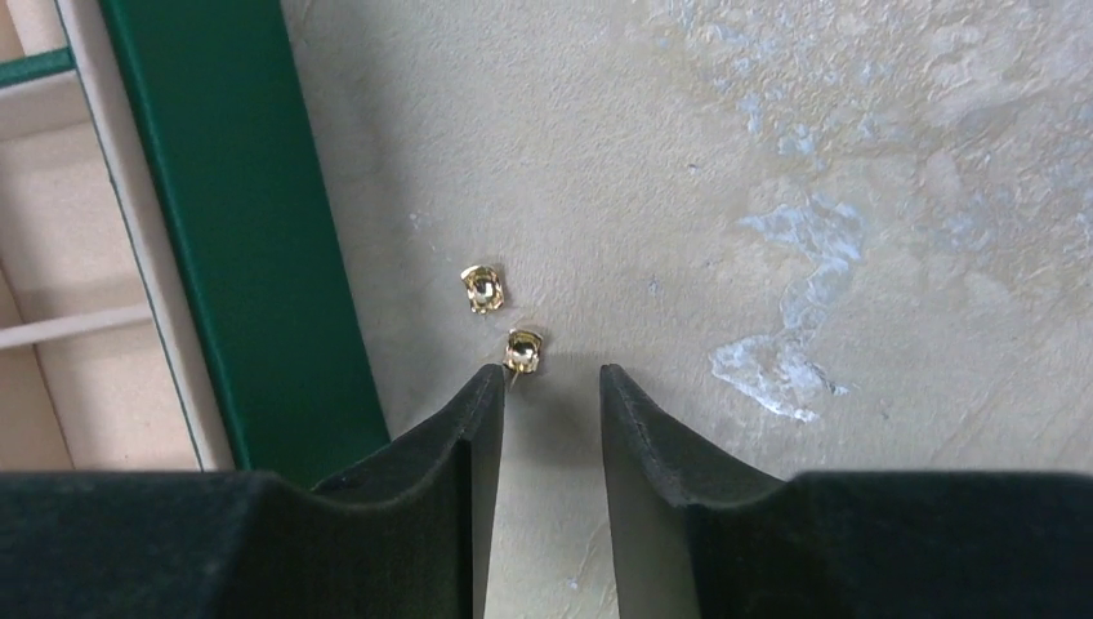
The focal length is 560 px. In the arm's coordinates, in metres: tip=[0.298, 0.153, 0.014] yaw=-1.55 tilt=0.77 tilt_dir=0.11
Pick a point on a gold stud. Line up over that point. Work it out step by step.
Gold stud: pixel (522, 348)
Spot straight below the gripper: (552, 370)
Offset right in the image ≈ -0.008 m
Offset up in the image ≈ 0.006 m
Image right, in the arm's axes = (cos(yaw), sin(yaw)) = (cos(-1.55), sin(-1.55)) = (0.021, -1.000)
Image up, in the arm's axes = (-sin(yaw), cos(yaw)) = (1.000, 0.021)
Move = offset right * image right + offset up * image up = -0.008 * (0.021, -1.000) + 0.006 * (1.000, 0.021) = (0.006, 0.008) m
Target = tip + move = (0.298, 0.153) + (0.006, 0.008) = (0.304, 0.161) m
Distance to move = sqrt(0.006^2 + 0.008^2) = 0.010 m
Lined up before moving (within 0.02 m)? 0.010 < 0.02, so yes
